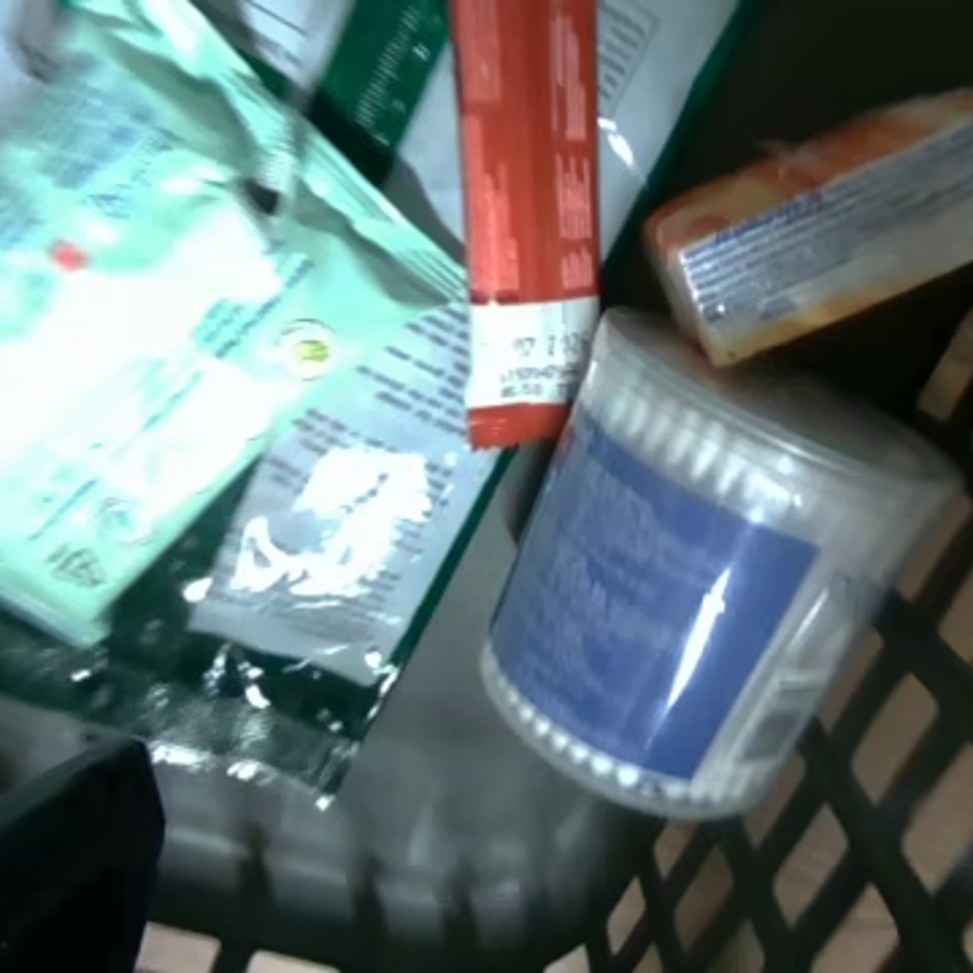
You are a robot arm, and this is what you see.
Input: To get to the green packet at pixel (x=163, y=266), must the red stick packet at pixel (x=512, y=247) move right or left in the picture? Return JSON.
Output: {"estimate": "left"}
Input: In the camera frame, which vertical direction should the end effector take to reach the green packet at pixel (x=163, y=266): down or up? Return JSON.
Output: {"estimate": "up"}
